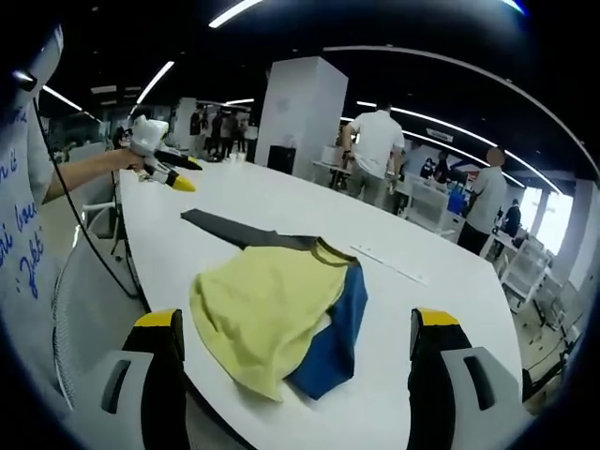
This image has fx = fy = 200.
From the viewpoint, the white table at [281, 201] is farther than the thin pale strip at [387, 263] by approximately 0.34 m.
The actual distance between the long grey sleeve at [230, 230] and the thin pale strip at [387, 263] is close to 0.50 m.
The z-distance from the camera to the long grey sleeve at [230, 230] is 0.58 m.
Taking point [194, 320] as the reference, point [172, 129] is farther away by 4.28 m.
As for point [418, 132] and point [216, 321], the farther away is point [418, 132].
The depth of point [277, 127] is 3.00 m.
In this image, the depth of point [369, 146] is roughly 1.86 m.
